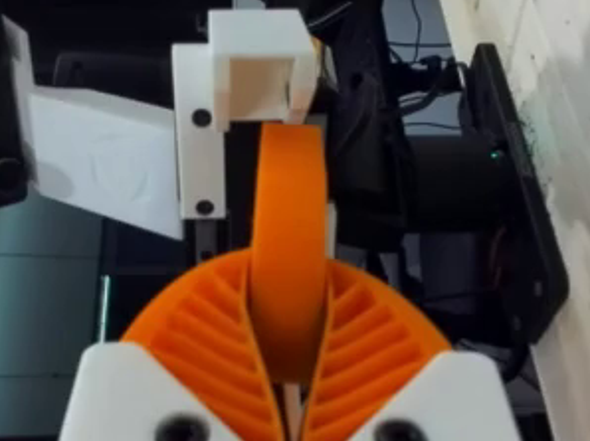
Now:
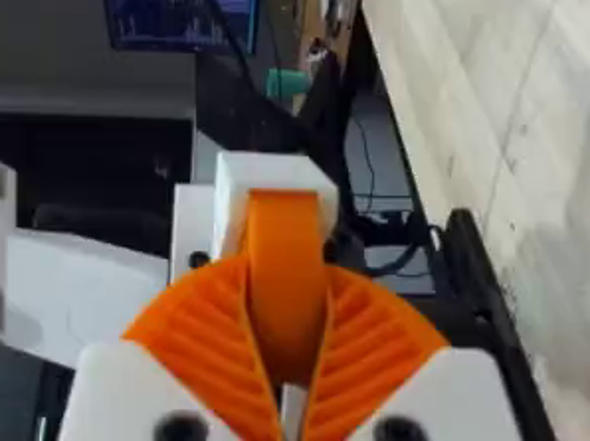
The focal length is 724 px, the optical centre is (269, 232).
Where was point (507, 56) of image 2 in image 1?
out of view
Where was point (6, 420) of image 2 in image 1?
[71, 278]
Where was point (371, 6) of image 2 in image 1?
out of view
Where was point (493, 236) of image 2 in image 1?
[516, 69]
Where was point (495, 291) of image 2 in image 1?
[514, 124]
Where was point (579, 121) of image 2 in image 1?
out of view
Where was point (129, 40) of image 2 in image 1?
out of view
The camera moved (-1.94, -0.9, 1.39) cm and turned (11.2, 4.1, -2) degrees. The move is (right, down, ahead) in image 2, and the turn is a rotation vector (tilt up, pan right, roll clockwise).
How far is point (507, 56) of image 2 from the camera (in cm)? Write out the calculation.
In image 1: out of view, so can't triangulate
Depth ≈ 45.3 cm
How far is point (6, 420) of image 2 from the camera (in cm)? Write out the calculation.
In image 1: (71, 278)
Lens distortion: small
Without the rotation = (71, 278) rotated by (-11.2, -4.1, 2) degrees = (2, 418)
Parallax in x = 2 − 6 = -4 px, too small to triangulate
Depth ≈ 307.8 cm
